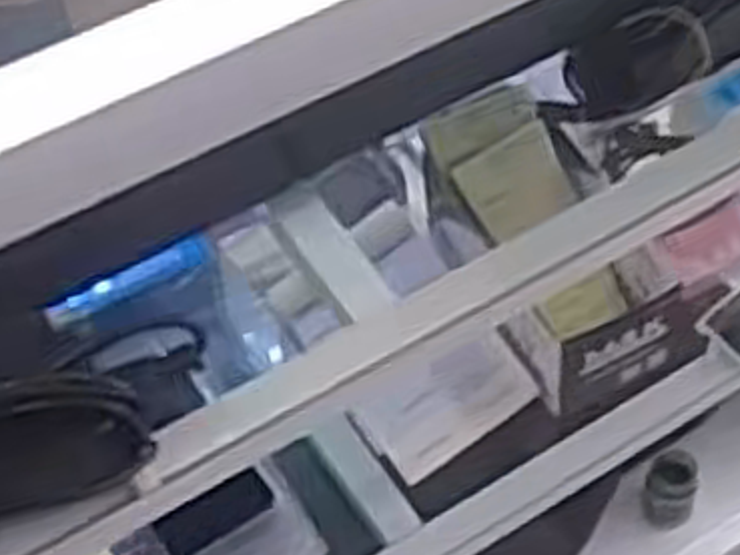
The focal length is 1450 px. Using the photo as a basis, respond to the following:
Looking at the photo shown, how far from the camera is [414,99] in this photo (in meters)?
0.751

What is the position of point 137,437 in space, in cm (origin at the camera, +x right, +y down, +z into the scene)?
(-9.9, 6.9, 64.2)

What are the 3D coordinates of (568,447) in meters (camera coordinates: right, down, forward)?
(0.130, 0.112, 0.945)

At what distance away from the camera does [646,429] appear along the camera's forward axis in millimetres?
956

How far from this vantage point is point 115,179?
0.483m

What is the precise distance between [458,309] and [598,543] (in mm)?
485

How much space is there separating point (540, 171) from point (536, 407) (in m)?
0.155

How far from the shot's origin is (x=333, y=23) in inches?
19.04

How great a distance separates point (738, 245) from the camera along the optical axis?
1001 mm

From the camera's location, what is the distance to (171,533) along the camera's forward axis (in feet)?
2.958

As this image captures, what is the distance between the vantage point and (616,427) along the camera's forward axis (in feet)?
3.137

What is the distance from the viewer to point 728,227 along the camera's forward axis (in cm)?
100.1

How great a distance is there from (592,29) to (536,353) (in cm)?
24.1

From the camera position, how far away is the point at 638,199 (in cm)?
74.5

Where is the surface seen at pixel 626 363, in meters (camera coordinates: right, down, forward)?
(0.170, 0.057, 0.955)

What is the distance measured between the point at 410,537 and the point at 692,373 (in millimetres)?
226

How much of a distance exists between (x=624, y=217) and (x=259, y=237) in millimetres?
300
